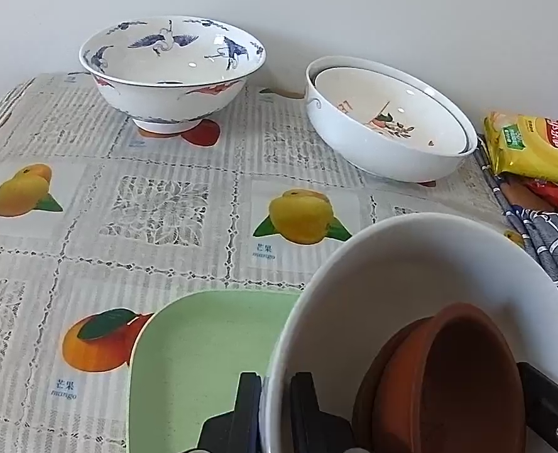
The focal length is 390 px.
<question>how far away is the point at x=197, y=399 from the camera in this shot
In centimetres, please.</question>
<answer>19.8 centimetres</answer>
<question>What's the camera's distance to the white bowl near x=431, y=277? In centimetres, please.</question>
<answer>12.9 centimetres</answer>
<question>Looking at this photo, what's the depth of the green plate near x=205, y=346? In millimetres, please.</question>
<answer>217 millimetres</answer>
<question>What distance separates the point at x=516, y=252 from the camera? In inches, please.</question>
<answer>4.7 inches</answer>
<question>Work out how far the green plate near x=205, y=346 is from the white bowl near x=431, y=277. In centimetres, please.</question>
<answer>14.2 centimetres</answer>
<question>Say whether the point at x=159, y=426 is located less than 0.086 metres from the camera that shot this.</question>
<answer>no</answer>
